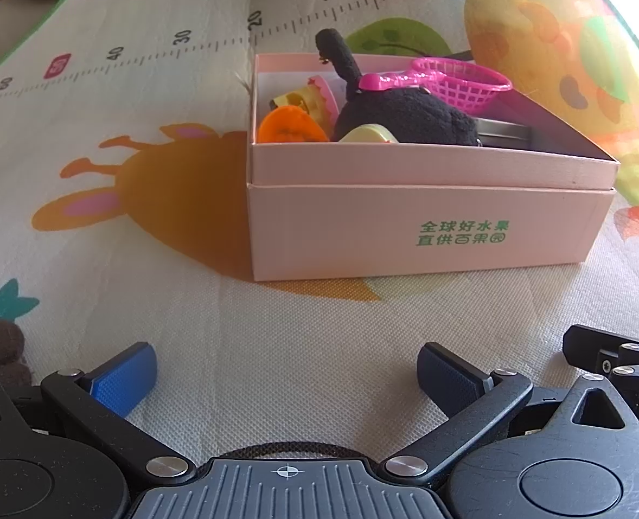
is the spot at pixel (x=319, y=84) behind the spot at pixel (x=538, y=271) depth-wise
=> yep
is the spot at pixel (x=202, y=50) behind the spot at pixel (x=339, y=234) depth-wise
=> yep
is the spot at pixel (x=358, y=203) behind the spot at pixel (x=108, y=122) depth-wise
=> nope
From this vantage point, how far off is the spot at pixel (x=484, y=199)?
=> 17.4 centimetres
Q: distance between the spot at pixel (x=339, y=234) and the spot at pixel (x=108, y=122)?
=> 30.3 centimetres
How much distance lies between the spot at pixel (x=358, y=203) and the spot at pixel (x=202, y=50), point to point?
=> 39.3 centimetres
